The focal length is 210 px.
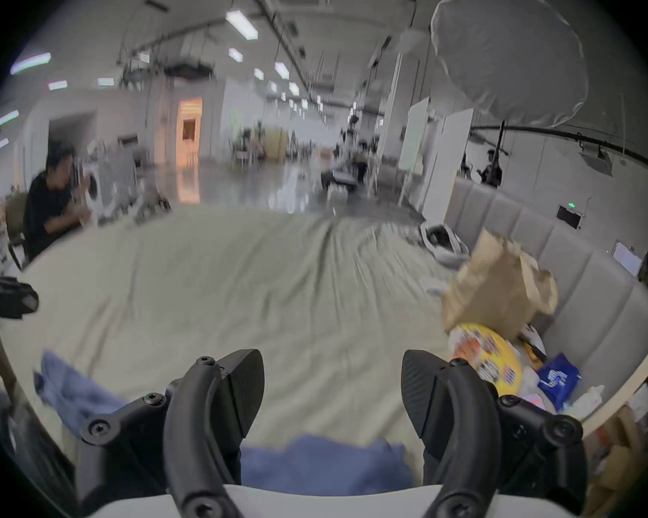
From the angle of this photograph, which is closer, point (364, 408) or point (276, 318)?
point (364, 408)

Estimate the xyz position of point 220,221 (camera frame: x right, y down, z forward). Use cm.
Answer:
(-43.1, -15.7, 80.6)

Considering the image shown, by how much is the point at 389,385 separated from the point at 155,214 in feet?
3.796

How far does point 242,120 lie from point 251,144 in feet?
4.500

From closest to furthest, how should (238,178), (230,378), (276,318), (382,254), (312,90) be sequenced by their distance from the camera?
(230,378) → (276,318) → (382,254) → (238,178) → (312,90)

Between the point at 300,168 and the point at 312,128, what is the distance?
1729 mm

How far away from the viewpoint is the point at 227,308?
41.8cm

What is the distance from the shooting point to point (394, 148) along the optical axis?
485.0 cm

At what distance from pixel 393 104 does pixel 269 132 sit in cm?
392.8

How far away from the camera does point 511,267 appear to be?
30.5 cm

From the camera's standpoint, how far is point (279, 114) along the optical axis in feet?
19.023

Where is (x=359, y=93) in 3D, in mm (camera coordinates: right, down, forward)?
(1110, -5477, 5485)

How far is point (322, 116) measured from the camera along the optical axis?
588.7 centimetres

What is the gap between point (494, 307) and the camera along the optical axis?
1.154 ft

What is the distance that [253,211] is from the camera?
96.5 cm

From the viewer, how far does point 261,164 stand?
19.434ft

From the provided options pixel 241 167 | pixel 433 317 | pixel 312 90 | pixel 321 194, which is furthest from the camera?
pixel 312 90

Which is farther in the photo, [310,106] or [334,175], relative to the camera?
[310,106]

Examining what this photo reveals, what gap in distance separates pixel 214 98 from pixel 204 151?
5.896 feet

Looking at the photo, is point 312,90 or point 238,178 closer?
point 238,178

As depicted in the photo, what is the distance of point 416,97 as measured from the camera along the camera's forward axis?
4.237 meters

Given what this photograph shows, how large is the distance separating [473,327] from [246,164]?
601.2cm

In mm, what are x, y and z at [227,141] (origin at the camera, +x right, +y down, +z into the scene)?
(-3099, -3742, 5589)
